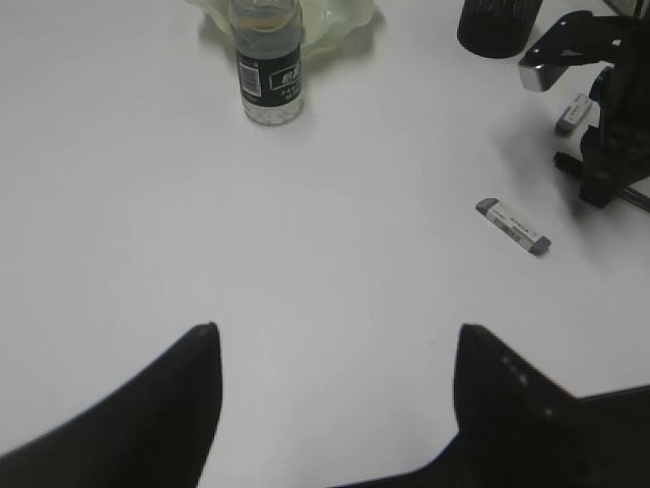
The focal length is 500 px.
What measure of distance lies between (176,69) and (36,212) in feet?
0.68

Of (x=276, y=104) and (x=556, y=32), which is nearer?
(x=556, y=32)

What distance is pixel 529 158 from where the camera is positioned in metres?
0.46

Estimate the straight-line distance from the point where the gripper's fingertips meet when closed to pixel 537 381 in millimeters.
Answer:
47

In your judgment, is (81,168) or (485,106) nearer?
(81,168)

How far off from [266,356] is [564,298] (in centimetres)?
22.6

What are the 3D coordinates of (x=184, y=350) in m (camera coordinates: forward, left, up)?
(0.101, 0.029, -0.025)

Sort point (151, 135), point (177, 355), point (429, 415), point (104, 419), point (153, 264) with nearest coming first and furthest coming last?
point (104, 419) < point (177, 355) < point (429, 415) < point (153, 264) < point (151, 135)

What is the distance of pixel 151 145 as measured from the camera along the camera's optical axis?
468mm

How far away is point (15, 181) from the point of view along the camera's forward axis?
1.448ft

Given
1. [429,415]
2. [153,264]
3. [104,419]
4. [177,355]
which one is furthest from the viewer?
[153,264]

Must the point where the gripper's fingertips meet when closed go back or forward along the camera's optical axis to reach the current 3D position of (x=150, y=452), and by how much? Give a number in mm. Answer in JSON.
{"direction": "back", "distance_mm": 40}

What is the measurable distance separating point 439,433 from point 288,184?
0.23m

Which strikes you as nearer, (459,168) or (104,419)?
(104,419)

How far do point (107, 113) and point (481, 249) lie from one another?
0.37 meters

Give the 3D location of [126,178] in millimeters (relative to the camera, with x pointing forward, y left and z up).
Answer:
(445, 176, 42)

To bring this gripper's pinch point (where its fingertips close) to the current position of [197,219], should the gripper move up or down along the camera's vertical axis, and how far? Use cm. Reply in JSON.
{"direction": "up", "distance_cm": 4.2}

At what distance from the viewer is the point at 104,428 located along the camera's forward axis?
0.246ft

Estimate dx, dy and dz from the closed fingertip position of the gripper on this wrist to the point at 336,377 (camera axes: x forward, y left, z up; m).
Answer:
(0.223, -0.005, -0.068)

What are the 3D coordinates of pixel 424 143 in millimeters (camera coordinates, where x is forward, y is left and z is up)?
(473, -93, 78)

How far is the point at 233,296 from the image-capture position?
1.241 feet

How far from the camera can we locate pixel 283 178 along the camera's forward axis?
44.6 centimetres

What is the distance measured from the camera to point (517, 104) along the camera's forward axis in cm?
50.6

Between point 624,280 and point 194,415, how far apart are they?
0.39 metres

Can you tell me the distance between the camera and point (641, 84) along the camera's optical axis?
333 millimetres

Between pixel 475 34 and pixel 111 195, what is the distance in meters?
0.40

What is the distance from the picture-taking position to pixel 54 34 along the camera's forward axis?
22.33 inches
